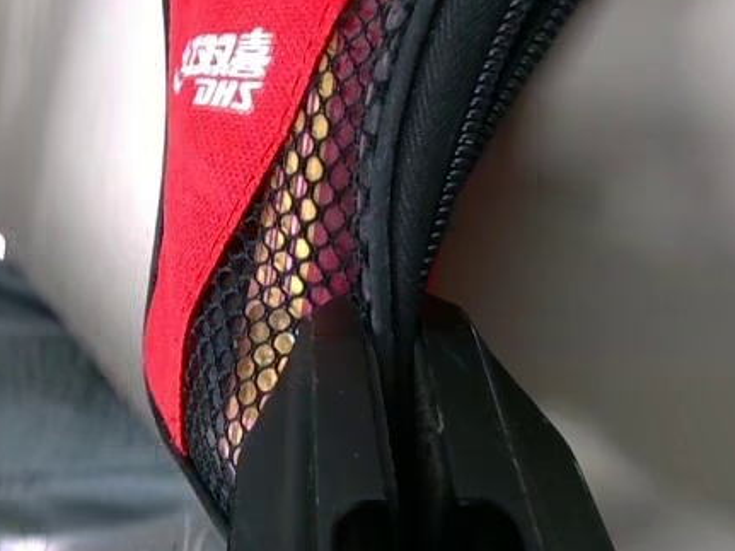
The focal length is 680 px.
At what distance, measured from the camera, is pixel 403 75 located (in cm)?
8.0

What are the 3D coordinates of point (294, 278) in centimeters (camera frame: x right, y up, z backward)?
(-1.1, 0.0, -10.3)

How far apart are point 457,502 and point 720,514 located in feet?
0.15

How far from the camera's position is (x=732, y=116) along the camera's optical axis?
8.3cm

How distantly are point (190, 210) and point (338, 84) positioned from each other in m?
0.05

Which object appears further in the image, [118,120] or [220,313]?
[118,120]

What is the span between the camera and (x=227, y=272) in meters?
0.12

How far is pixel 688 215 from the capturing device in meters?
0.09

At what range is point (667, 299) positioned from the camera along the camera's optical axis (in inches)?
3.54

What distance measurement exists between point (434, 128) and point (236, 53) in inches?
2.35

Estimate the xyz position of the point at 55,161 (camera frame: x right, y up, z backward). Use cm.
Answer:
(-14.6, 5.3, -30.2)

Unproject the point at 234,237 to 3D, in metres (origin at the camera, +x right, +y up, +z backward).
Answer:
(-0.024, 0.007, -0.118)

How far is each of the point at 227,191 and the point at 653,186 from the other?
0.07 metres

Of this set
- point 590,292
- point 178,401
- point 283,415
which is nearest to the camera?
point 283,415

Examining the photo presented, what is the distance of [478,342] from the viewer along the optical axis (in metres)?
0.08

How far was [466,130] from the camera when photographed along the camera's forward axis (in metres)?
0.08

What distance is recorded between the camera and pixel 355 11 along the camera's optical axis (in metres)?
0.10

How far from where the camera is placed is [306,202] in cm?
10.1

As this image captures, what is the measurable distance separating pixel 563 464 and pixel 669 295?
3.4 cm

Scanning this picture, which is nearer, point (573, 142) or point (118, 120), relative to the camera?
point (573, 142)

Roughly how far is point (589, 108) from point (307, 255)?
0.146ft

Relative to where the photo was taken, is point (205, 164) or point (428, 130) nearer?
point (428, 130)

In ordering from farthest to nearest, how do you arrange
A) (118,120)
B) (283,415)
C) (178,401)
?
(118,120) → (178,401) → (283,415)
